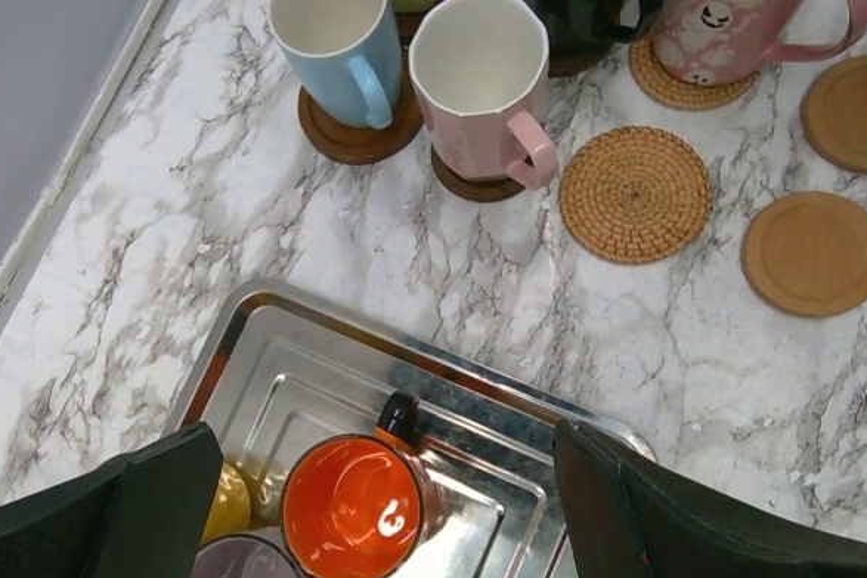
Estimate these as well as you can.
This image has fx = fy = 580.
How far off is the woven coaster at pixel (635, 198) from the hand's fingertips? No need to be exact. Answer in a sentence.
=> Distance is 0.35 m.
how far forward must the claw go to be level with the orange cup
No need to be exact. Answer in a sentence.
=> It's 0.10 m.
How distant is the plain tan coaster at pixel (813, 243) from the gripper fingertips? No need to be exact. Tell me briefly.
=> Estimated at 0.39 m.
Sideways distance, fingertips to the orange cup? No need to be exact. Answer in a sentence.
=> It comes to 0.03 m left.
